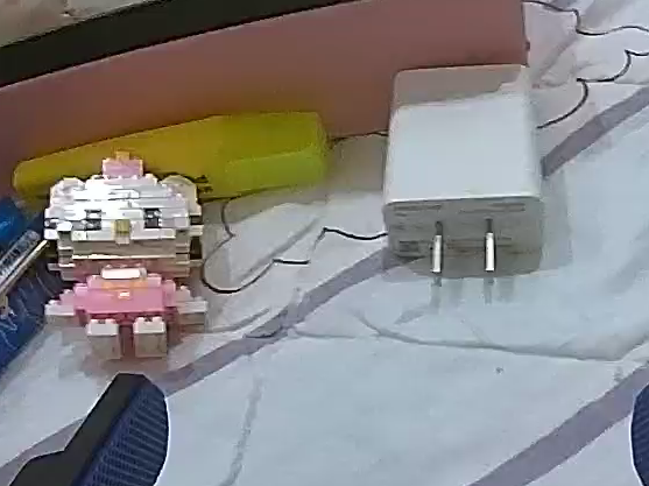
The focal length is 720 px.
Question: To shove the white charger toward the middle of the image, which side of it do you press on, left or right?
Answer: right

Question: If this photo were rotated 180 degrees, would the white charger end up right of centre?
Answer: no

